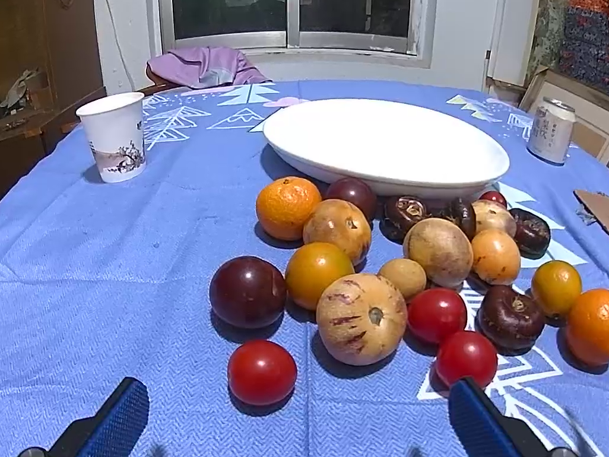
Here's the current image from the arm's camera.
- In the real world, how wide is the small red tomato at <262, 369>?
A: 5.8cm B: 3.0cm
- B: 3.0cm
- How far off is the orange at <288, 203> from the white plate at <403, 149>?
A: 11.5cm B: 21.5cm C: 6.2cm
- B: 21.5cm
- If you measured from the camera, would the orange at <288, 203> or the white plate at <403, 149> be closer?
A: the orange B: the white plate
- A: the orange
